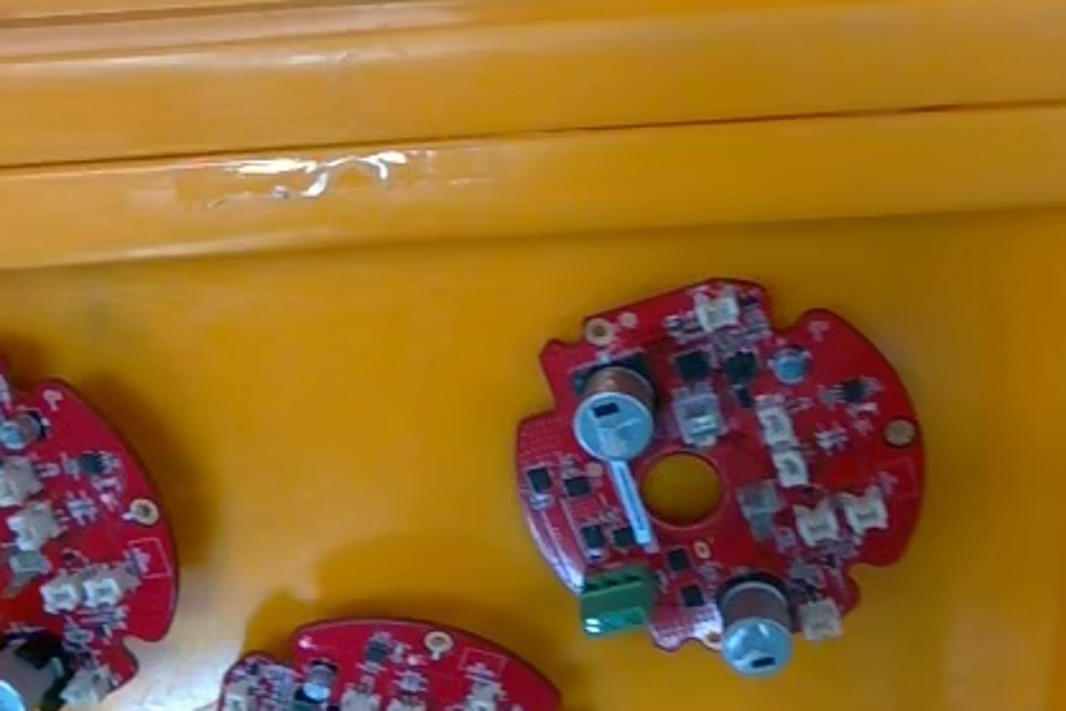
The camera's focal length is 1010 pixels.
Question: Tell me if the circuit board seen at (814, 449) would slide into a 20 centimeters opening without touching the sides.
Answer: yep

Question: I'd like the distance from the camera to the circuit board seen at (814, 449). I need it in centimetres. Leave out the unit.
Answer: 22.2

